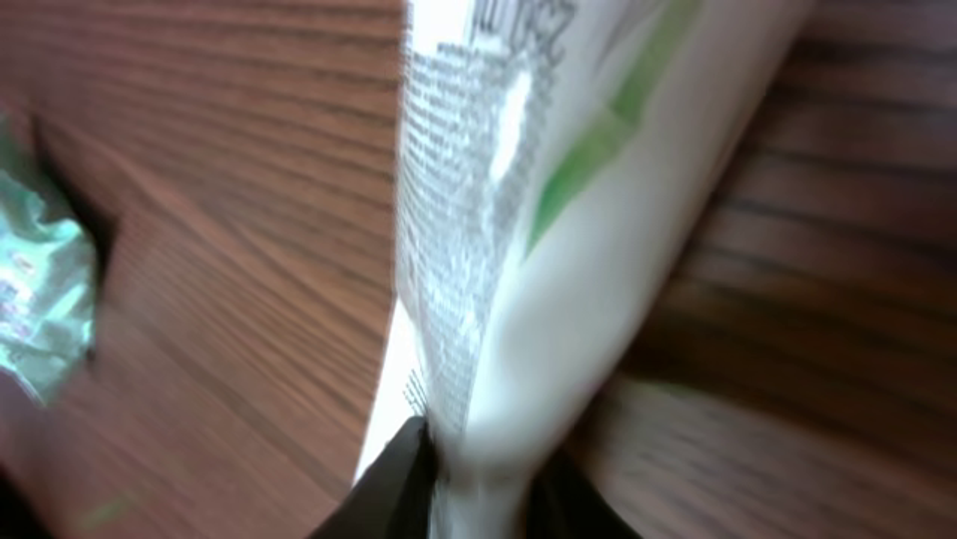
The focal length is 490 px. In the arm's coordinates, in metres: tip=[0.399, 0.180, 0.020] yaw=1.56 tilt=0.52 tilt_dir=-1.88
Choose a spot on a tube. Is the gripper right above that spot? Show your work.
Tube: pixel (579, 102)
Going straight down, the gripper lands at: (473, 445)
Error right in the picture ≈ 0.013 m
Error up in the picture ≈ 0.064 m
Picture right, in the arm's axes = (cos(yaw), sin(yaw)) = (cos(1.56), sin(1.56)) = (0.011, 1.000)
Picture up, in the arm's axes = (-sin(yaw), cos(yaw)) = (-1.000, 0.011)
Move = error right · picture right + error up · picture up = 0.013 · (0.011, 1.000) + 0.064 · (-1.000, 0.011) = (-0.064, 0.014) m
Goal = tip + move = (0.399, 0.180) + (-0.064, 0.014) = (0.335, 0.194) m
Length of the move = √((-0.064)² + 0.014²) = 0.066 m
Lined up (within 0.02 m)? 0.066 ≥ 0.02, so no
